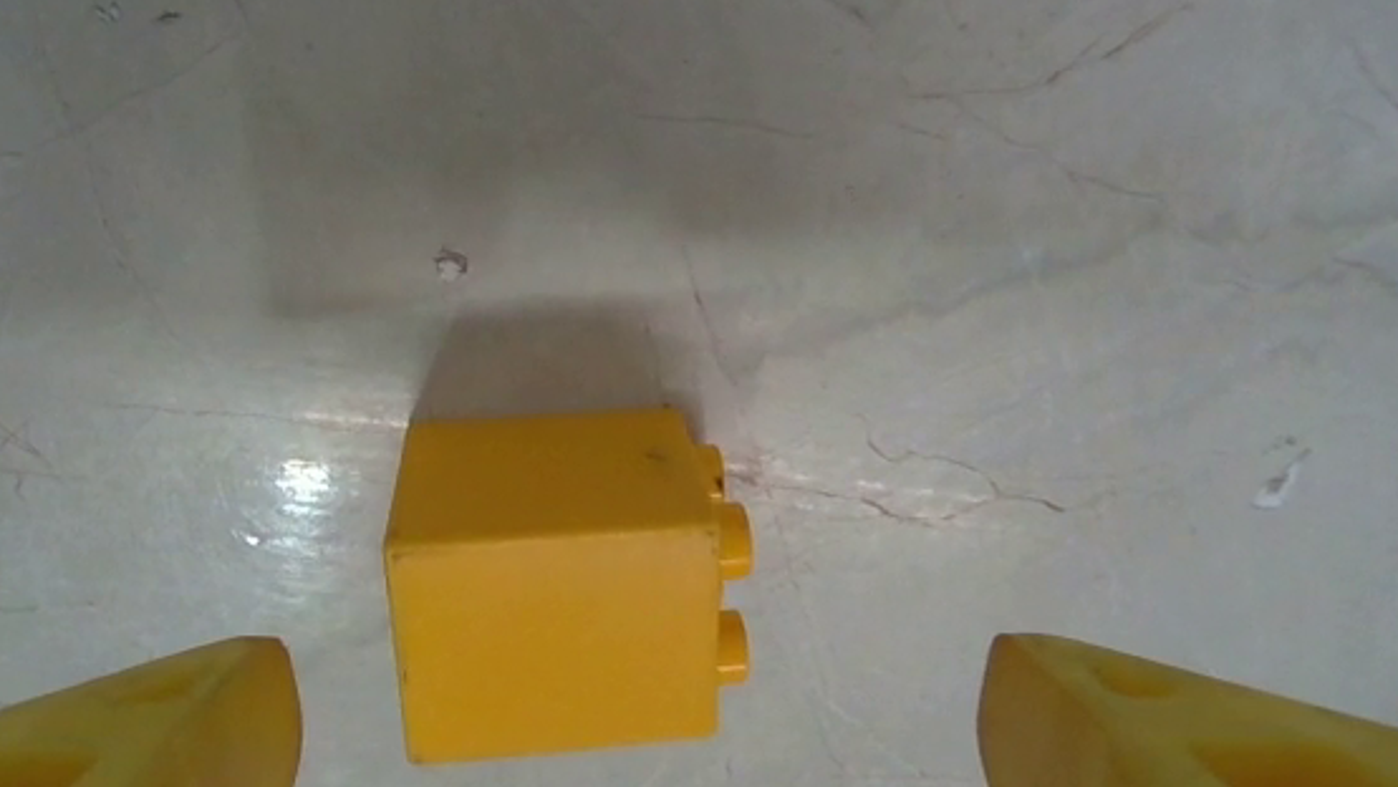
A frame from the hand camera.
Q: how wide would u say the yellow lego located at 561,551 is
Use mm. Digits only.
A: 42
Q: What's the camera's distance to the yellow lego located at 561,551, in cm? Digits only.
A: 11.2
